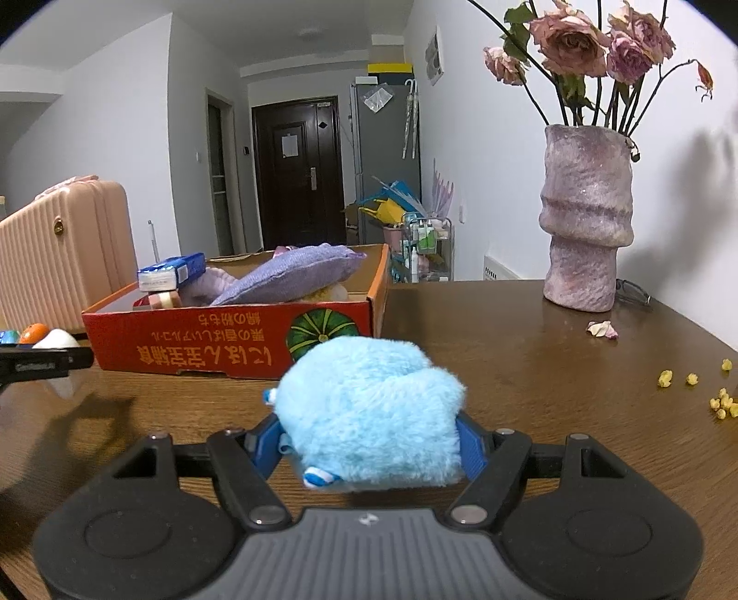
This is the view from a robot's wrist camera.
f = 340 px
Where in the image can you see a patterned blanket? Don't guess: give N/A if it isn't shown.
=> N/A
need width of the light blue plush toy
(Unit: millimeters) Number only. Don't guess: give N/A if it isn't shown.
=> 68
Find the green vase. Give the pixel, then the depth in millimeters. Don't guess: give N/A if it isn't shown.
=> N/A
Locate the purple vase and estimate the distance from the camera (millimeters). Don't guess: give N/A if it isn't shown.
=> [584, 217], 340 millimetres
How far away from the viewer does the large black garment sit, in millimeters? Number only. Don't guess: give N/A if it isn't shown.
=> N/A
